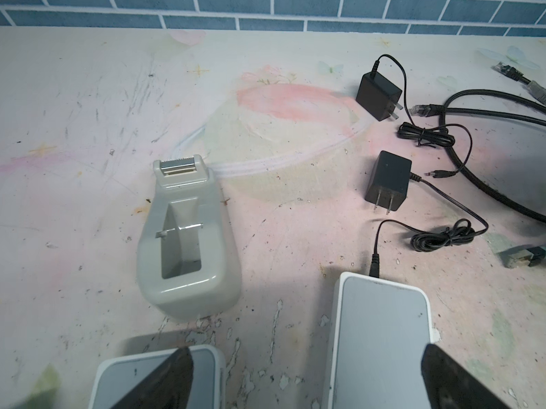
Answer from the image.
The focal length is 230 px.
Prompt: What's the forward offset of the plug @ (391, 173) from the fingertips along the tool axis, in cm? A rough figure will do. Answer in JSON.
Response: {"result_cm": 17}

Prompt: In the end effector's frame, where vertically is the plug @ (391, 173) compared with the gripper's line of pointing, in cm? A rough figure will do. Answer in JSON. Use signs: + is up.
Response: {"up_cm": 2}

